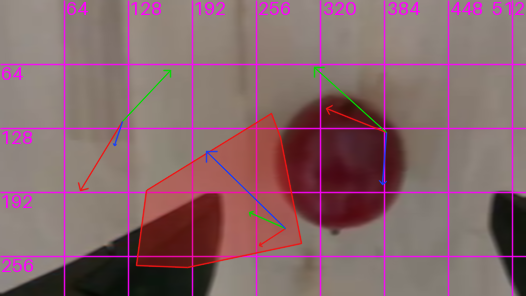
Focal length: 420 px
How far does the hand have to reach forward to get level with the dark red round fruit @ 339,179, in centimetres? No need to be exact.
3
